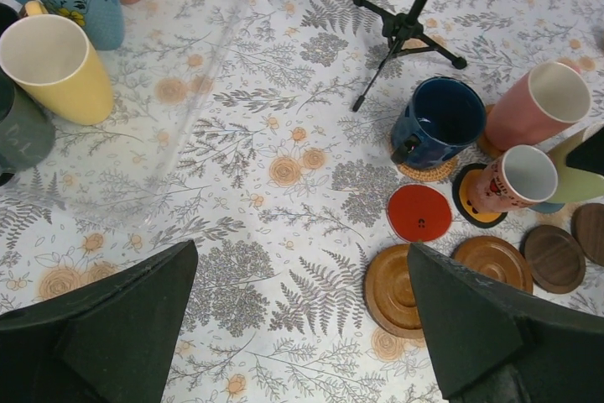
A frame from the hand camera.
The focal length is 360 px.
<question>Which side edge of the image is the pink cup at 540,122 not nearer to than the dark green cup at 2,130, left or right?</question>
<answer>left</answer>
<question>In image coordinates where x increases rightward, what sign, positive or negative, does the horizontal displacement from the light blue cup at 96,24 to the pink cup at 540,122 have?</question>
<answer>positive</answer>
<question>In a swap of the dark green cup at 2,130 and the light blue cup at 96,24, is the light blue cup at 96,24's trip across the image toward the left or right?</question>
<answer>left</answer>
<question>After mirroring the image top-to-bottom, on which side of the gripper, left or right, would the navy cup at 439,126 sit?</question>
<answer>right</answer>
